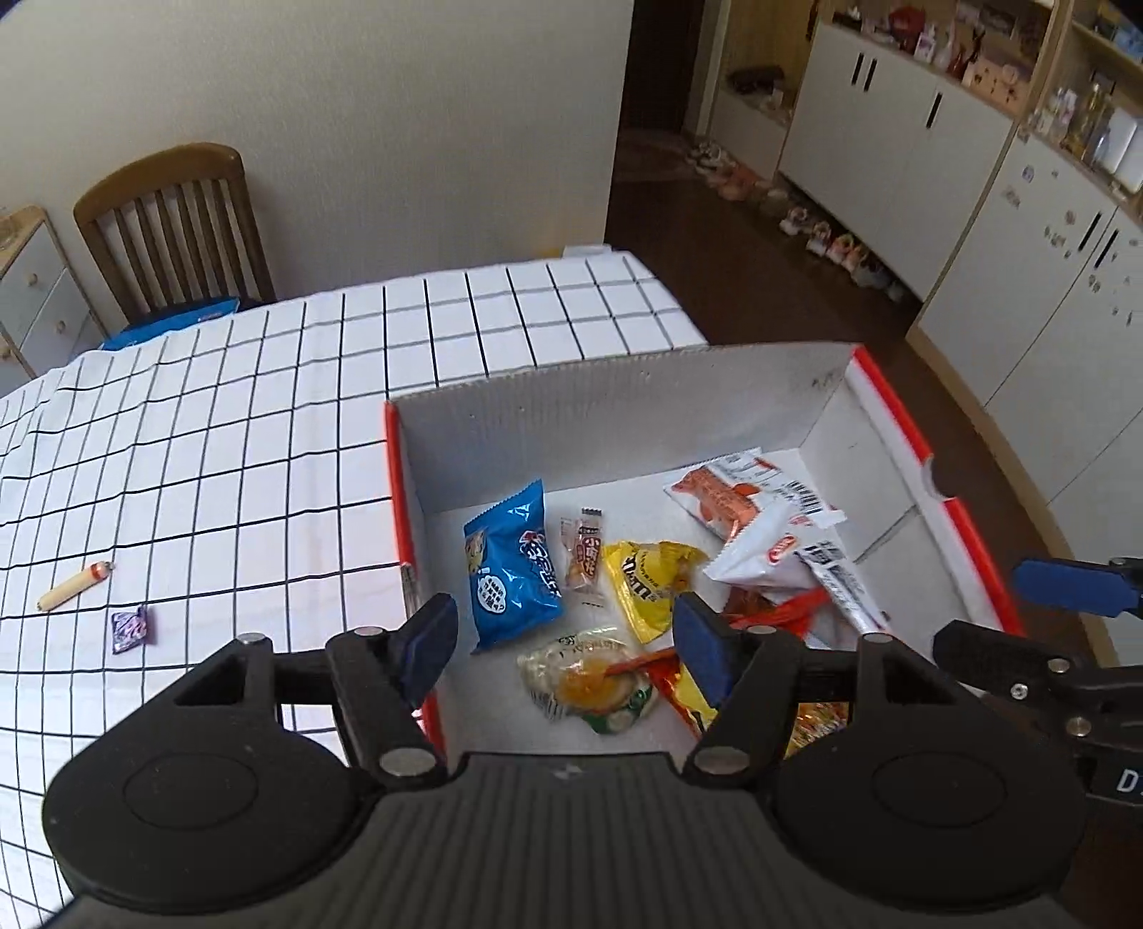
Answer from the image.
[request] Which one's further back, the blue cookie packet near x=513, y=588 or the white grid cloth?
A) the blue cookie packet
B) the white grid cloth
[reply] B
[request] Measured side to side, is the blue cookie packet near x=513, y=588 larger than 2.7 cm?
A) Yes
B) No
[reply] A
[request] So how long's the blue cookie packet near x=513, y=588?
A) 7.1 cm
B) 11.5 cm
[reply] A
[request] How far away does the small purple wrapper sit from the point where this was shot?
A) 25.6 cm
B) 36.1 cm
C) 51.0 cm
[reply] A
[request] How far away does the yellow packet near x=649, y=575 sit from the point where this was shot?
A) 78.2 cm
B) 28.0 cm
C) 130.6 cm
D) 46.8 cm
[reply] B
